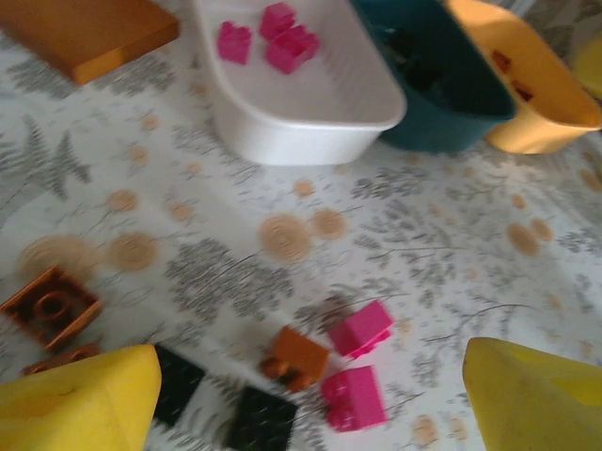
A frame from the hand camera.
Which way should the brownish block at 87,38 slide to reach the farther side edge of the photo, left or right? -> Right
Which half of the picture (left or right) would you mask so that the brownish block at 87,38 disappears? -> Left
